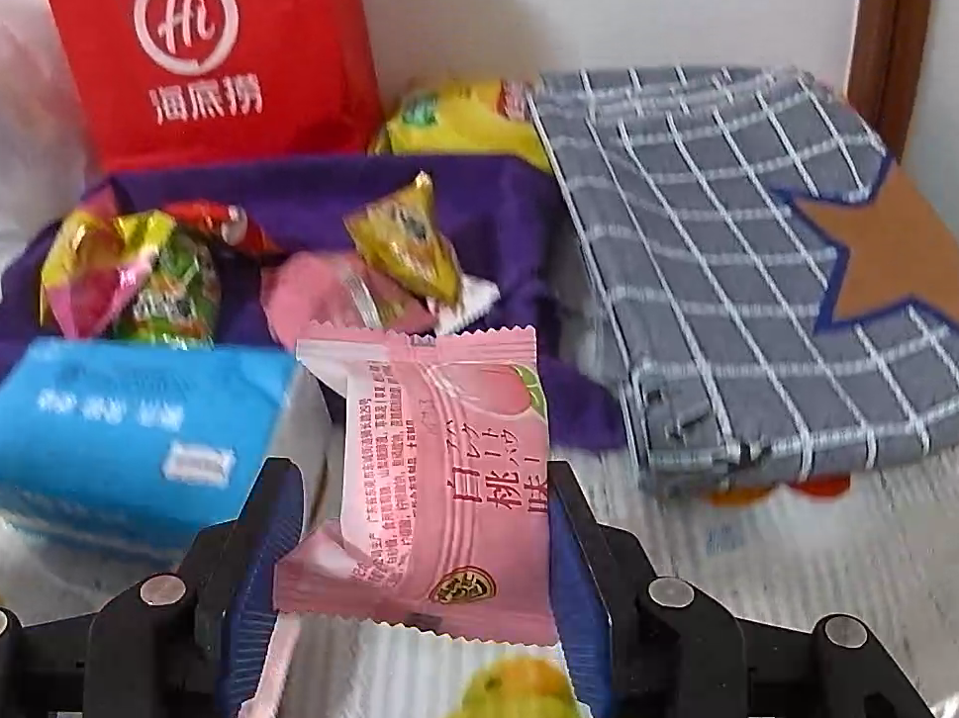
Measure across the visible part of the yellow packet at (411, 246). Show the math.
Real span ≈ 6.3 cm
Opposite edges: (385, 197), (440, 302)
Span in the image = √((440 − 385)² + (302 − 197)²) = 119 px
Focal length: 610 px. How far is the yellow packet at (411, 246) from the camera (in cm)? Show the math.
Depth = focal length × real span / span in the image = 610 × 6.3 / 119 = 32.3 cm
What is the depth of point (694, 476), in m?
0.215
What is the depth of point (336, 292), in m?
0.292
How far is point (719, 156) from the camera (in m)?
0.375
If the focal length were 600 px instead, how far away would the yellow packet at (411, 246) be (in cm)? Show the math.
Depth = focal length × real span / span in the image = 600 × 6.3 / 119 = 31.8 cm
